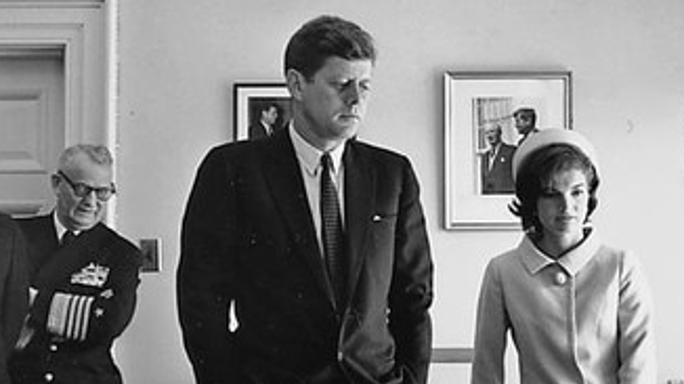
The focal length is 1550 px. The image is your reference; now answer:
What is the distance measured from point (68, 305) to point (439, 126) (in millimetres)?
1412

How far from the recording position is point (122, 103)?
4680mm

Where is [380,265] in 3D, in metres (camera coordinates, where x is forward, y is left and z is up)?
(3.66, -0.09, -0.17)

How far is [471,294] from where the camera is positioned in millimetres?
4685

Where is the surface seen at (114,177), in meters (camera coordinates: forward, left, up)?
(4.65, 0.68, 0.04)

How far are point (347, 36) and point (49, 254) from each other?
0.89 metres

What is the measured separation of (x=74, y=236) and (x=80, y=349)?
0.93ft

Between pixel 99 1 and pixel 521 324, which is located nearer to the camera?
pixel 521 324

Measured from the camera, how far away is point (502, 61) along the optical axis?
4.70 metres

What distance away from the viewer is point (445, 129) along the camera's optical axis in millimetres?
4675

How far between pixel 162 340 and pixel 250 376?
1064 millimetres

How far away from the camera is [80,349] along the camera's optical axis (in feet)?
12.7

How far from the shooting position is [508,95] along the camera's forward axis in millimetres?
4677

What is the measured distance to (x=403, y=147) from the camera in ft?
15.4

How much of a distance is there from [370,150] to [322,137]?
0.14 metres

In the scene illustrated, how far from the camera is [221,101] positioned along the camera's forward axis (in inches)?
184

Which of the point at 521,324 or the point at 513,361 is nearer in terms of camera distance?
the point at 521,324

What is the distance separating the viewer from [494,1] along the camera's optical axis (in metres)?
4.71

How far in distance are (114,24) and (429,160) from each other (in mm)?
1026

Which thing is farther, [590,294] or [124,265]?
[124,265]

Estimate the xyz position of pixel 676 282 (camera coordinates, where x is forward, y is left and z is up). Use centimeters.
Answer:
(467, -101, -27)
